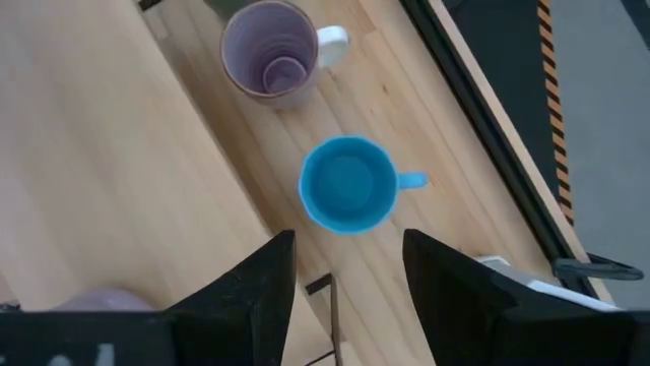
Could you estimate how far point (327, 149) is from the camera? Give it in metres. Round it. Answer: The camera is 0.32 m from point (327, 149).
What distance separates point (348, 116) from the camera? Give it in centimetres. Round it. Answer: Its depth is about 39 cm.
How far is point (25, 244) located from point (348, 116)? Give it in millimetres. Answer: About 316 mm, straight-line.
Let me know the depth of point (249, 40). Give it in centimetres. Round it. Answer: Approximately 32 cm.
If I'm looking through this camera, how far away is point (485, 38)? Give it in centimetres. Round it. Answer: That's 115 cm.
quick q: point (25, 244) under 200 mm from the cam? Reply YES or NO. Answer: NO
